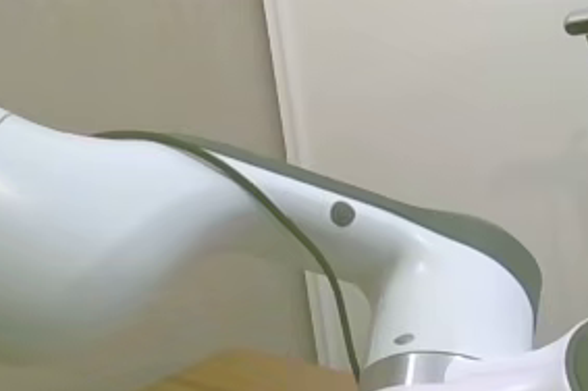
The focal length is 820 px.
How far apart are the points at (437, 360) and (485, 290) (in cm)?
5.5
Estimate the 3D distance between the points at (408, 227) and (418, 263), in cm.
2.1
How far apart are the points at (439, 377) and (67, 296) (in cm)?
18.3
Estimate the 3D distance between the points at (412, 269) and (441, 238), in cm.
2.5
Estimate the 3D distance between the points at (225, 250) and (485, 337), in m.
0.149
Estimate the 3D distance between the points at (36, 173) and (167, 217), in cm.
6.0
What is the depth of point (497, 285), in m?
0.455
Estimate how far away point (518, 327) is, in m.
0.451
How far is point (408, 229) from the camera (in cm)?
46.6
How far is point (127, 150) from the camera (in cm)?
38.5
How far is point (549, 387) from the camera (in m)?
0.382
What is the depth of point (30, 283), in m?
0.332
